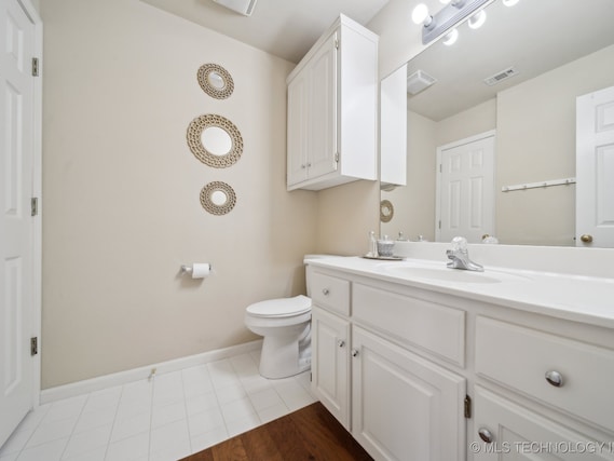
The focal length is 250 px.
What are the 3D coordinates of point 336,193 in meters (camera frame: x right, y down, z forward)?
(0.25, -0.30, 2.01)

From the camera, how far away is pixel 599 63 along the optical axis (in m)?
0.79

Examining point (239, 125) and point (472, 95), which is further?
point (239, 125)

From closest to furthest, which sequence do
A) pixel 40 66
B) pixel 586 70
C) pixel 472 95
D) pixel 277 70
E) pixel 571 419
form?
1. pixel 571 419
2. pixel 586 70
3. pixel 472 95
4. pixel 40 66
5. pixel 277 70

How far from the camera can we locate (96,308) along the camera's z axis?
155cm

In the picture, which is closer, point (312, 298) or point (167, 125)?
point (312, 298)

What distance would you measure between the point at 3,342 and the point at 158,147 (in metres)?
1.22

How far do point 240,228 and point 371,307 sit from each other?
132 cm

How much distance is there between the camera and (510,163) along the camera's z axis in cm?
101

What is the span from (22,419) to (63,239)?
0.90 meters

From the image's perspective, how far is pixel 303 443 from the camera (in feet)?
3.67

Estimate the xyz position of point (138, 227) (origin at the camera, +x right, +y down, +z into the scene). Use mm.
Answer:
(-1072, -21, 1648)

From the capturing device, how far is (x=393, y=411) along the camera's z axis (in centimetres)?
83

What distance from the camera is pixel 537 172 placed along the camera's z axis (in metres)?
0.93

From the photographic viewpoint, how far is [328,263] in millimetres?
1208

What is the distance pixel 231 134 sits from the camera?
1906 millimetres

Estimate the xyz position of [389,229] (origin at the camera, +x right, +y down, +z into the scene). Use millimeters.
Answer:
(536, -7, 1558)

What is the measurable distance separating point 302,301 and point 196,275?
0.75m

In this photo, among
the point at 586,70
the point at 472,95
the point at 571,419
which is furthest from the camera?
the point at 472,95

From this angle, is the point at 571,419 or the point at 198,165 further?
the point at 198,165

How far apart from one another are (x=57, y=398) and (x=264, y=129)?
2146 mm

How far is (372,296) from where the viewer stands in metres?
0.93

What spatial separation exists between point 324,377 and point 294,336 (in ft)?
1.58
